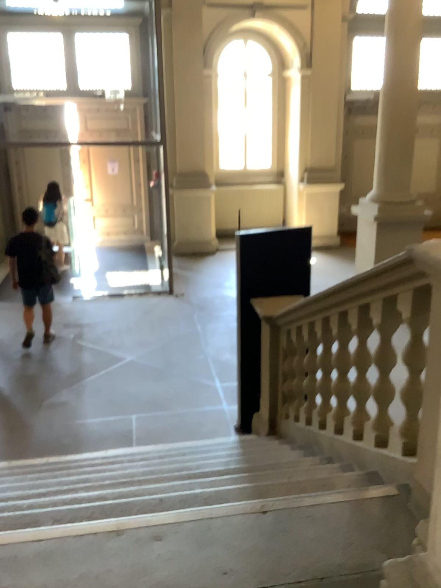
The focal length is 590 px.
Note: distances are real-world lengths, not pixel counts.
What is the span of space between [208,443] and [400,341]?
185cm

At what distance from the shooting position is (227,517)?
2.24 metres

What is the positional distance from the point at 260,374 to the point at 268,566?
114 inches

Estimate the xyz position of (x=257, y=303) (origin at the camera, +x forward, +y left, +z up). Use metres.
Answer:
(4.63, -0.29, -0.07)

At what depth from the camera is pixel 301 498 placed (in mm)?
2350

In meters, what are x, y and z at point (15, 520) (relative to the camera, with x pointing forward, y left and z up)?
(2.46, 0.84, -0.93)

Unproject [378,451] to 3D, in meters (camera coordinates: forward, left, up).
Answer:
(2.80, -0.75, -0.75)

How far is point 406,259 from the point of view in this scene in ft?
7.47

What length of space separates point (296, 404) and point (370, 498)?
76.2 inches

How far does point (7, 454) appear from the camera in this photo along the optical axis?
4407mm

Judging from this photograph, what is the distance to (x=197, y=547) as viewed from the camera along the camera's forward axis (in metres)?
2.08

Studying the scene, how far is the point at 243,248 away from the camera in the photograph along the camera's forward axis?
4.93 meters

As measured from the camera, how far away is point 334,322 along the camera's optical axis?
3.33 metres

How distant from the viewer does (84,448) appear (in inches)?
179

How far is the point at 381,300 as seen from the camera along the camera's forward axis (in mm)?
2676
